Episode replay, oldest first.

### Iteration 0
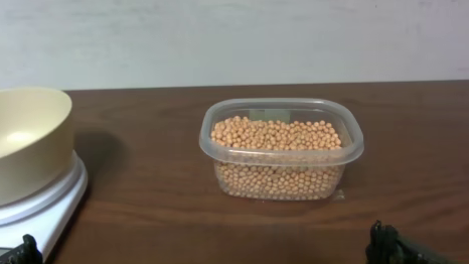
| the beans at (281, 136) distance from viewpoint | 348 millimeters |
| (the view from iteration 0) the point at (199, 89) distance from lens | 608 millimeters |
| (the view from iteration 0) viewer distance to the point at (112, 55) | 592 millimeters |

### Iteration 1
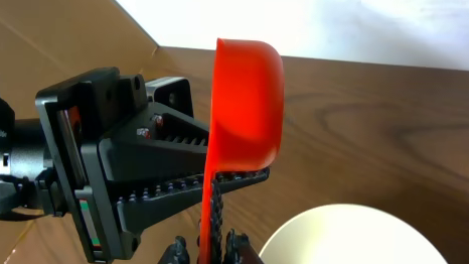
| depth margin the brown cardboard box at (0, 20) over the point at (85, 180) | 545 millimeters |

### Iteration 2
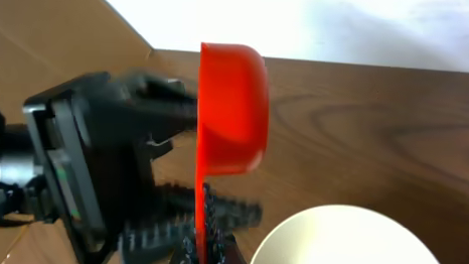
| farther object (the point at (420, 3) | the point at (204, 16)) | the point at (204, 16) |

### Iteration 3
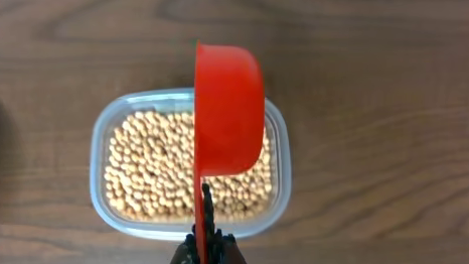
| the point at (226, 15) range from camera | 371 millimeters |
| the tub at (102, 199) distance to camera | 249 millimeters |

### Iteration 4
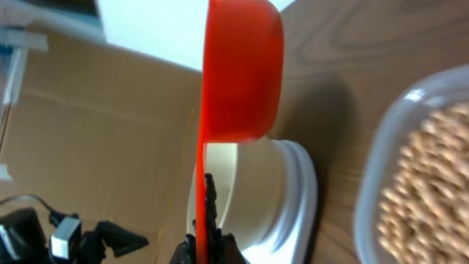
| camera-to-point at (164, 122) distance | 1148 millimeters |
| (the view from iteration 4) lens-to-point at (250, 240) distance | 342 millimeters |
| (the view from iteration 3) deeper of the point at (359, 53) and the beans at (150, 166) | the point at (359, 53) |
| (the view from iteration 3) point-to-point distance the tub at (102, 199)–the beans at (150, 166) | 46 millimeters |
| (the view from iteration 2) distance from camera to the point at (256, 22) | 575 millimeters |
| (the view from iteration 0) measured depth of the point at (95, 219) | 329 millimeters |
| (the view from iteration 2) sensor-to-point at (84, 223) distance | 149 millimeters |
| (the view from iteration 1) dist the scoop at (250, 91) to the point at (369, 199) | 344 millimeters |
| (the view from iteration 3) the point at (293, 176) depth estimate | 332 millimeters |
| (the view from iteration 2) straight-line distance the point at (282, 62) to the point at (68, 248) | 601 millimeters |
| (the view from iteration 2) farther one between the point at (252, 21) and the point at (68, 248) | the point at (68, 248) |
